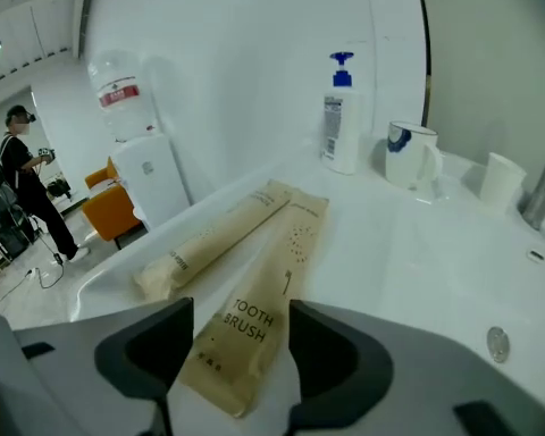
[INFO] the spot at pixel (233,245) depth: 6.5 in
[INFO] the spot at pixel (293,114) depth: 15.4 in
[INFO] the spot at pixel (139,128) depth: 24.9 in
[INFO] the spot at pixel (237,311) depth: 4.1 in
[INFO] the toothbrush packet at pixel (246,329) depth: 3.8 in
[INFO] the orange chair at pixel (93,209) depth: 35.0 in
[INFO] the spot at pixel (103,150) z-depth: 73.7 in
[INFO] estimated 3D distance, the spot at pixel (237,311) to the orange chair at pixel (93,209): 61.3 in
